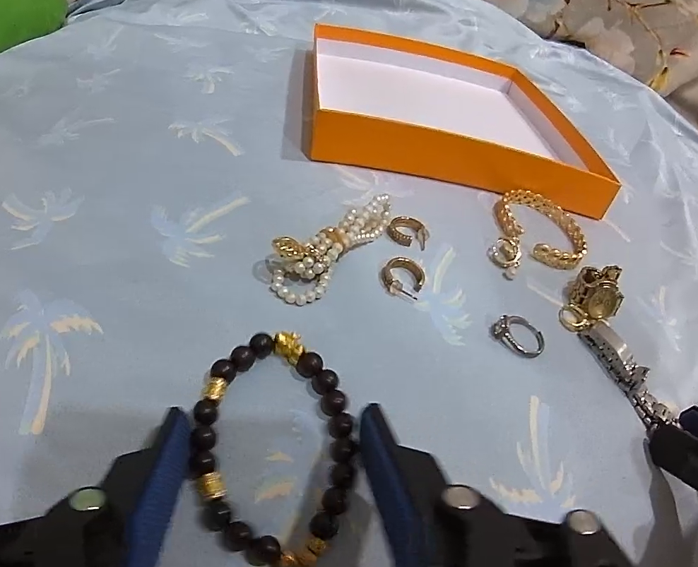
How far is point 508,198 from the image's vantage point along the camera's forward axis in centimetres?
24.1

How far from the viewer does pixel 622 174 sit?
346 mm

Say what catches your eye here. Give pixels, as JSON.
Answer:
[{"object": "dark bead bracelet", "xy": [271, 450]}]

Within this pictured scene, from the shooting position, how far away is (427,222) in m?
0.215

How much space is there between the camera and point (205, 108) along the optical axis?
10.17 inches

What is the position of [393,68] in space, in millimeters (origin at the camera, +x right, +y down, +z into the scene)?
(49, -201, 373)

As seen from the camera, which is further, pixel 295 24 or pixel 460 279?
pixel 295 24

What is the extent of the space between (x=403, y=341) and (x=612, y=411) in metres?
0.102

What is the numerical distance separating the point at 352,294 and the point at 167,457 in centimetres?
9.8

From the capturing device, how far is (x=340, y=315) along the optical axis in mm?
162

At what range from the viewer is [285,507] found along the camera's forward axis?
111 mm

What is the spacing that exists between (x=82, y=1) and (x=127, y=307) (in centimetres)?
55.8

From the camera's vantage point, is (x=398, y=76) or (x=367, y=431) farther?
(x=398, y=76)

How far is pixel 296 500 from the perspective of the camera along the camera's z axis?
113 millimetres

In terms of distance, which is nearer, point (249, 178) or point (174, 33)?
point (249, 178)

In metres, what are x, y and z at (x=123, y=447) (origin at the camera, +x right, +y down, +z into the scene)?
(-0.066, 0.049, 0.110)

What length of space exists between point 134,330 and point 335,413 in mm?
75

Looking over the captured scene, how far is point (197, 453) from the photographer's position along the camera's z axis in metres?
0.112
